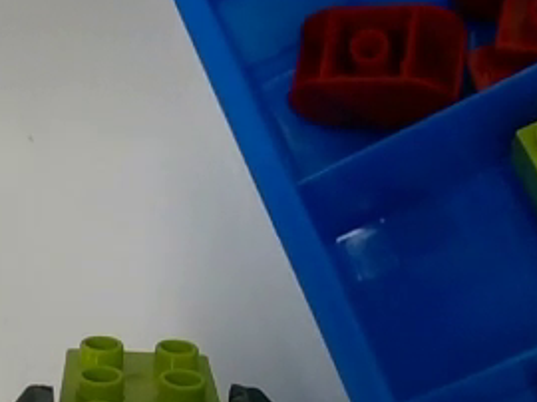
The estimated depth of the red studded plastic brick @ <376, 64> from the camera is 11.1 inches.
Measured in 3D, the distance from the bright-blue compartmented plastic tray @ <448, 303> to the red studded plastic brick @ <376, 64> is 3.6 inches.
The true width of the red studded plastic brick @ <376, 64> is 1.7 inches.
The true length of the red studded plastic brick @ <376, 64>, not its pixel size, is 2.4 inches.
